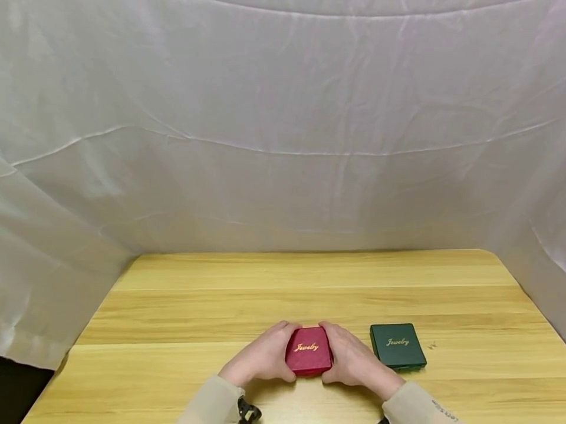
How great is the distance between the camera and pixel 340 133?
1.619ft

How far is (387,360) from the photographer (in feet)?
1.654

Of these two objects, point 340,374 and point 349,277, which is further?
point 349,277

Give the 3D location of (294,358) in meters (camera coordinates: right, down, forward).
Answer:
(0.023, 0.302, 0.525)

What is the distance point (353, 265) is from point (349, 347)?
296 millimetres

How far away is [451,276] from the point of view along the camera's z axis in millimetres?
695

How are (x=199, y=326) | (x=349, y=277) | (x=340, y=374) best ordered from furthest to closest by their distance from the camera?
(x=349, y=277) → (x=199, y=326) → (x=340, y=374)

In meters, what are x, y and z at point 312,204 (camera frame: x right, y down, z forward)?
(0.067, -0.019, 0.632)

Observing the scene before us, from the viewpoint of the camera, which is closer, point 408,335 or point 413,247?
point 408,335

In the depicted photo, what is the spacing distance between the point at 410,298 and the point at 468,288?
162mm

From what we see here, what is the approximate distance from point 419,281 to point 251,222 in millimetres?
462

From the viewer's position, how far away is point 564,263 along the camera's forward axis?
51.1 cm

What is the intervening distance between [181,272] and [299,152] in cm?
47.9

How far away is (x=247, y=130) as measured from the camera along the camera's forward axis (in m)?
0.493

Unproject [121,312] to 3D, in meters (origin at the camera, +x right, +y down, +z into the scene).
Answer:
(-0.360, 0.250, 0.670)

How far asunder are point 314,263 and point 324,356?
28.4 centimetres

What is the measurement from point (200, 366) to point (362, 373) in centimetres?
31.0

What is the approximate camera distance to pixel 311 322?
0.586 m

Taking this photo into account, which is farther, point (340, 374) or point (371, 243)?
point (371, 243)

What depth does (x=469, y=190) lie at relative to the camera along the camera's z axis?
0.587 m

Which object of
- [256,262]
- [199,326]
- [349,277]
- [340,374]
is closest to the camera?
[340,374]

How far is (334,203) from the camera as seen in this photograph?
630mm

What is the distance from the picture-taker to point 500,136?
491 millimetres
